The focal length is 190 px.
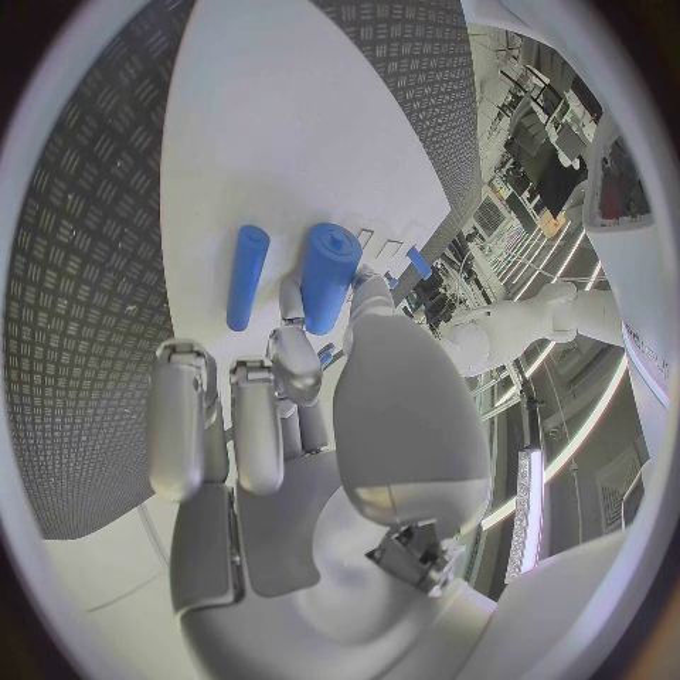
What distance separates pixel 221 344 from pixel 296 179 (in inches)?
4.13

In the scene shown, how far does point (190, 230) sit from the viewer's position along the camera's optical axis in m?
0.059

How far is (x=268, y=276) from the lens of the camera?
0.370 ft

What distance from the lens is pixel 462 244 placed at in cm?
62.1

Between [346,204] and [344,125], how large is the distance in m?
0.045

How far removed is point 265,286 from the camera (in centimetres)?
11.8

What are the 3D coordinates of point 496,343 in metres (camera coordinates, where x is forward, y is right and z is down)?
(0.315, 0.344, 0.008)

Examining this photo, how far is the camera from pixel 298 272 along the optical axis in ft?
0.429

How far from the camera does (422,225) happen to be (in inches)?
9.27

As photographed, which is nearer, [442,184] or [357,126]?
[357,126]

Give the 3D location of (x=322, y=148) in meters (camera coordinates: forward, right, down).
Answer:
(0.071, -0.005, -0.071)

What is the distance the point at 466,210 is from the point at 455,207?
0.159 m

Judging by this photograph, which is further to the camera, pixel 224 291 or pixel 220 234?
pixel 224 291

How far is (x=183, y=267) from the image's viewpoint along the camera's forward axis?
0.067m

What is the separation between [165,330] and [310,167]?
0.342 ft

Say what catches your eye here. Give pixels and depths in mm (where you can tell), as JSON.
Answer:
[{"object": "thinner blue cylinder", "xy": [248, 276], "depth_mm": 78}, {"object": "thick blue plastic cylinder", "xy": [327, 276]}]

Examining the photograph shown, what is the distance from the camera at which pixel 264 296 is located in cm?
12.4

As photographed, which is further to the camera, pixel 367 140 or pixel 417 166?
pixel 417 166
